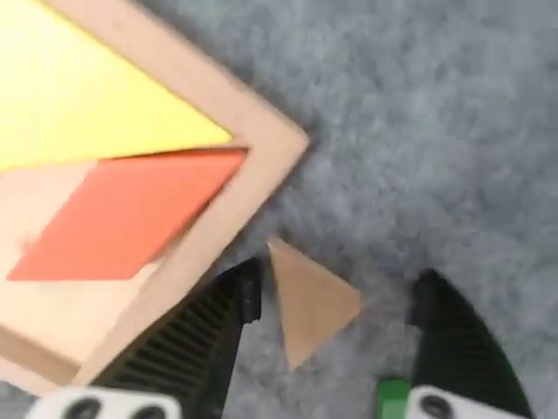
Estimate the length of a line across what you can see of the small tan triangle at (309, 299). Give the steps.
Real size ≈ 2.3 cm
Edge pixels: (279, 304), (358, 291)
Size in the image = √((358 - 279)² + (304 - 291)²) = 80 px
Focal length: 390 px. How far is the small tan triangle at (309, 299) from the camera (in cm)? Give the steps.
Depth = focal length × real size / size in the image = 390 × 2.3 / 80 = 11.2 cm
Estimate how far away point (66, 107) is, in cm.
9.0
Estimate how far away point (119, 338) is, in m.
0.120
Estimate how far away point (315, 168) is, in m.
0.105
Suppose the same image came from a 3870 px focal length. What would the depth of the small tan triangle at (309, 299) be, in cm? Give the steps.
Depth = focal length × real size / size in the image = 3870 × 2.3 / 80 = 111.3 cm
